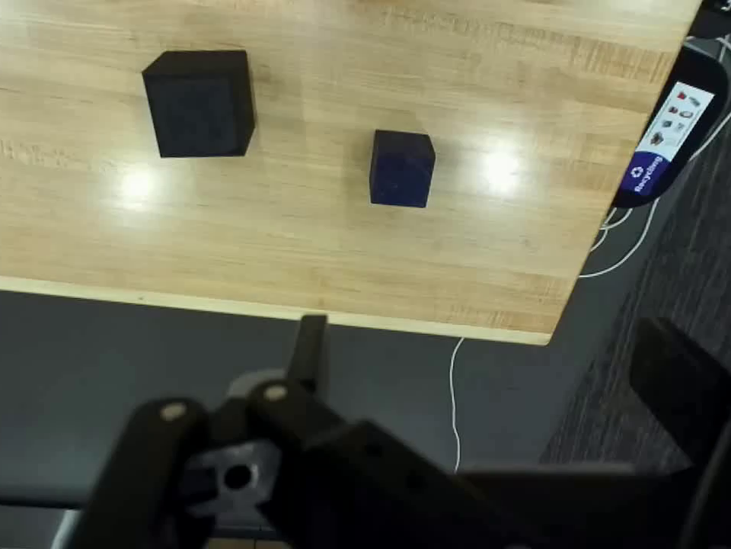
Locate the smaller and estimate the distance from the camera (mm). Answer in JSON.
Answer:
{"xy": [403, 169], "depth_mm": 466}

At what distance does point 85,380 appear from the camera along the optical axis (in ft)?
6.303

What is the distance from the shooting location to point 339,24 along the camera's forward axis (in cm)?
45.3

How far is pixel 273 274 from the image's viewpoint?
587 millimetres

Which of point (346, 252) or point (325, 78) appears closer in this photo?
point (325, 78)

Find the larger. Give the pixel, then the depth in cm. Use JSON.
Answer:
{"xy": [202, 107], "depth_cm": 42.1}

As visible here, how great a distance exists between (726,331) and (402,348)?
1125mm

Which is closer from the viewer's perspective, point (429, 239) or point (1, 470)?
point (429, 239)

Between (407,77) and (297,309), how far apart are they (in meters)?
0.271

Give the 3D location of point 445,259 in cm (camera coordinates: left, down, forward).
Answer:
(-8.4, -1.6, 58.2)

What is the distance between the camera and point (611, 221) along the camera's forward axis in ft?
5.370

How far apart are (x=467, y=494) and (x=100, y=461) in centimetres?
241.3

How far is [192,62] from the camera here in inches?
16.97

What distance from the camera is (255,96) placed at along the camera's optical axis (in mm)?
484

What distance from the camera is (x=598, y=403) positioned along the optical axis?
2.065m

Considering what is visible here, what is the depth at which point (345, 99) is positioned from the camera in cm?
48.8

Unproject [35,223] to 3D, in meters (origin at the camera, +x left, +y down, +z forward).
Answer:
(0.318, -0.049, 0.549)

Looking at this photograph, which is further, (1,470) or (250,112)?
(1,470)

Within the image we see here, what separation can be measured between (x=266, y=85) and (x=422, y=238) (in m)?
0.209
